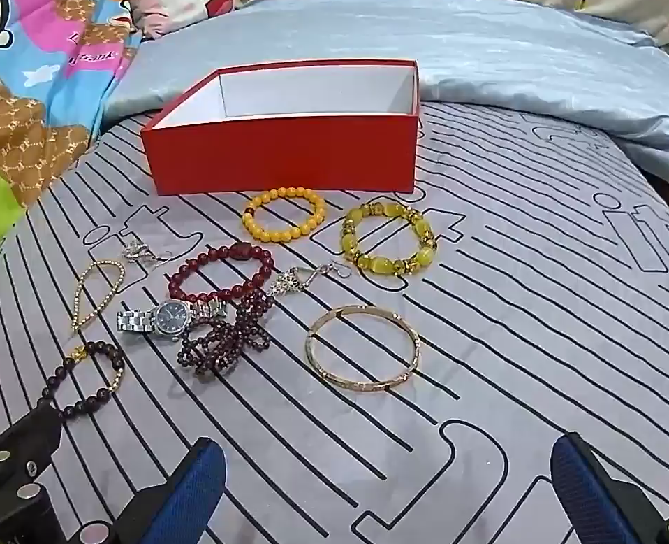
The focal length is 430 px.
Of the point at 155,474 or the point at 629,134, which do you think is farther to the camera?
the point at 629,134

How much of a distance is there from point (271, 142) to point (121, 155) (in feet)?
0.804

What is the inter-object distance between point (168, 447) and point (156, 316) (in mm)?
85

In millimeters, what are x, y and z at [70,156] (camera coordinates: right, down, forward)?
(-363, -167, 501)

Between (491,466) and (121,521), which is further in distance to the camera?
(491,466)

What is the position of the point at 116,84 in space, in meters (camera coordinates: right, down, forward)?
(-0.352, -0.305, 0.585)

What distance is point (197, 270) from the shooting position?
0.293m

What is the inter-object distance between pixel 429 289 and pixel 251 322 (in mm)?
109

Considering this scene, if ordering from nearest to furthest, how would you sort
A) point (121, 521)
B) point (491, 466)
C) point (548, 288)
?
point (121, 521) → point (491, 466) → point (548, 288)

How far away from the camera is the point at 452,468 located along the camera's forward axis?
176 mm

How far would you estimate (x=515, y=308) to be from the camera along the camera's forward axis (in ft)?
0.802

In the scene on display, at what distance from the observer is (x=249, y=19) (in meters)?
0.880

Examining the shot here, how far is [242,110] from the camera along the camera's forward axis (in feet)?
1.632

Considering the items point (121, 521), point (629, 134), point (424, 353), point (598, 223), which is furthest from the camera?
point (629, 134)

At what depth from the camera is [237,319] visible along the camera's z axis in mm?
246

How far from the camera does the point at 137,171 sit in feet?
1.380

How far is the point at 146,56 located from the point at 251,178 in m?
0.598

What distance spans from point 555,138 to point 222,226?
0.357 meters

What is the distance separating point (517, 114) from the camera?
0.472 meters

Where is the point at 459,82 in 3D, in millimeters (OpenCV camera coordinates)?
(142, -234, 475)

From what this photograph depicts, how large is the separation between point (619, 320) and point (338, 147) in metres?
0.234

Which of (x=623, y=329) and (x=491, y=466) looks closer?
(x=491, y=466)

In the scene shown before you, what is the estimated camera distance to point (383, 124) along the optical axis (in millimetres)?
305
